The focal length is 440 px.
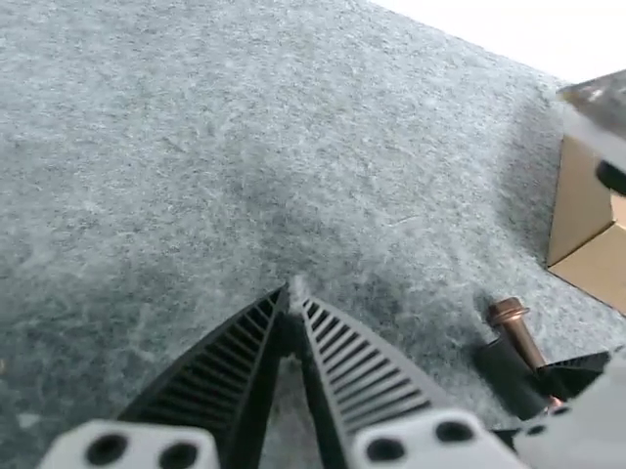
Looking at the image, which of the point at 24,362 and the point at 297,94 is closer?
the point at 24,362

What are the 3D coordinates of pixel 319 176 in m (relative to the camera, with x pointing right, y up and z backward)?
(0.003, 0.033, -0.253)

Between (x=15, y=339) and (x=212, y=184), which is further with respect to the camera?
(x=212, y=184)

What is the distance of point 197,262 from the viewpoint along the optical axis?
0.651 ft

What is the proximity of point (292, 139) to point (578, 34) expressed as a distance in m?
0.296

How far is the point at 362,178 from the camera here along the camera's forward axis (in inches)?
10.32

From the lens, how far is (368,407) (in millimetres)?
82

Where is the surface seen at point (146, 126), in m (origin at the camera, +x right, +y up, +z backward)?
(-0.090, 0.058, -0.237)

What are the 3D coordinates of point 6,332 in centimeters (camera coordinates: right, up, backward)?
(-11.1, -3.6, -16.0)

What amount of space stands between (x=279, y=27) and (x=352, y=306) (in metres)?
0.229

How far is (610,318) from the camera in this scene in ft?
0.837

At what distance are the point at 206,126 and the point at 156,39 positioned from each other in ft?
0.268

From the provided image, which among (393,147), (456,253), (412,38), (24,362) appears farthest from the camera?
(412,38)

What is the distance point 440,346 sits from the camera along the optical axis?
8.28 inches

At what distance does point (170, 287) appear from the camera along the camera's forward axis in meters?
0.188

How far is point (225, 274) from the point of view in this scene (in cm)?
19.9

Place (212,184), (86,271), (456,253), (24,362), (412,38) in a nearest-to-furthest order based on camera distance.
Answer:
1. (24,362)
2. (86,271)
3. (212,184)
4. (456,253)
5. (412,38)

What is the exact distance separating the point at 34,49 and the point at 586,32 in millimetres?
422

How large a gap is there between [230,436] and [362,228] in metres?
0.170

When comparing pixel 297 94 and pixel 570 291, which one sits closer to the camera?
pixel 570 291

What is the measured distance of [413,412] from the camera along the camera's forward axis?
0.079 meters

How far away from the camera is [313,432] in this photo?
0.563 ft

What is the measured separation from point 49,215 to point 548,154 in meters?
0.330
